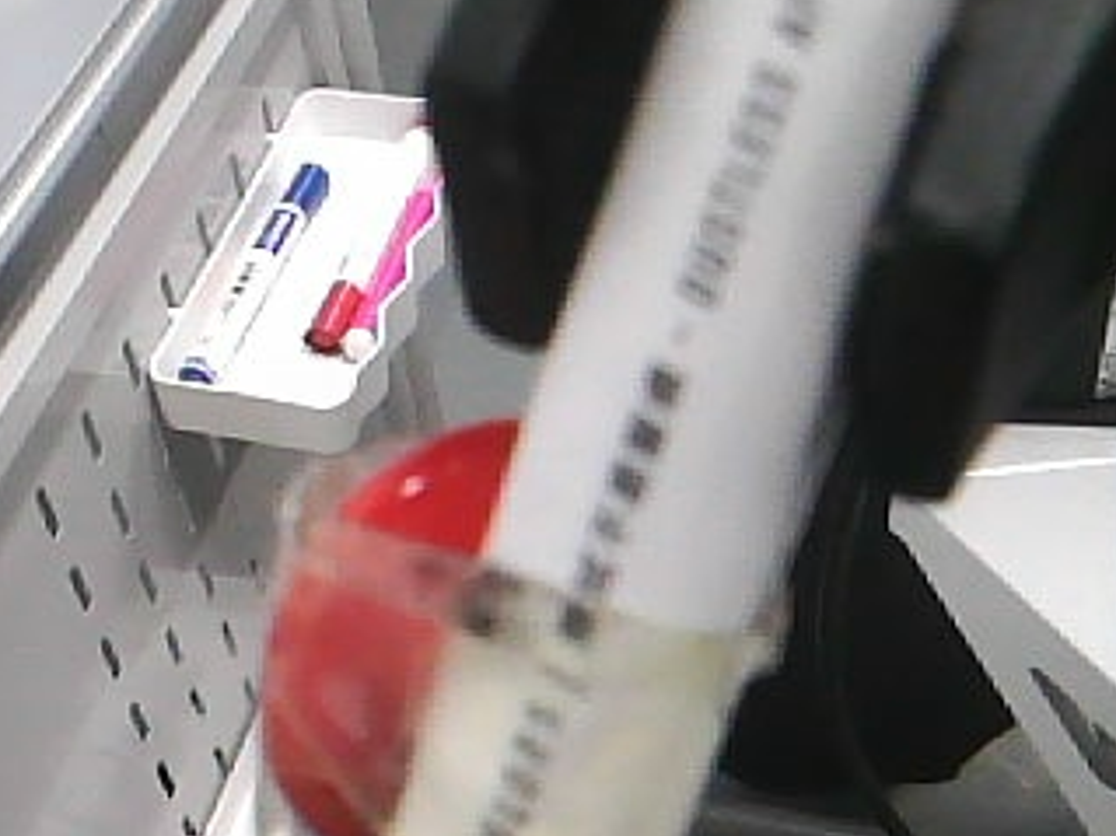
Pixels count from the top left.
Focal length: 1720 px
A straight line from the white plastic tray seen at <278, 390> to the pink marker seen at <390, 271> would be 7.6 centimeters long.
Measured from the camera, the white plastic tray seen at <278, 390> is 65.1 centimeters away.
